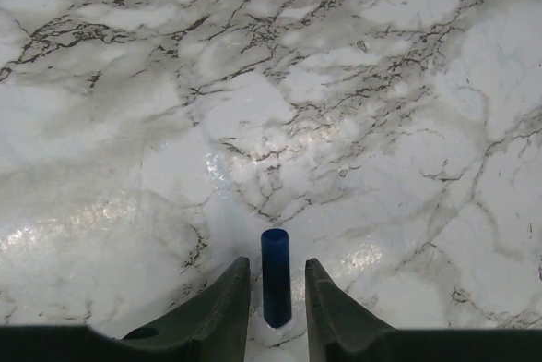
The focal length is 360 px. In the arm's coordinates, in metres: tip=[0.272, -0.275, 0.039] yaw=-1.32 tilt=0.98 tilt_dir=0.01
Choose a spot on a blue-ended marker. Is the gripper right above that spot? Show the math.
Blue-ended marker: pixel (274, 239)
Going straight down, the gripper lands at: (278, 267)
Offset right in the picture ≈ -0.002 m
Offset up in the picture ≈ 0.011 m
Picture right, in the arm's axes = (cos(yaw), sin(yaw)) = (cos(-1.32), sin(-1.32)) = (0.248, -0.969)
Picture up, in the arm's axes = (-sin(yaw), cos(yaw)) = (0.969, 0.248)
Move = offset right × picture right + offset up × picture up = -0.002 × (0.248, -0.969) + 0.011 × (0.969, 0.248) = (0.010, 0.005) m
New position = tip + move = (0.272, -0.275) + (0.010, 0.005) = (0.282, -0.270) m
Length of the move = √(0.010² + 0.005²) = 0.011 m
Lined up (within 0.02 m)? 0.011 < 0.02, so yes
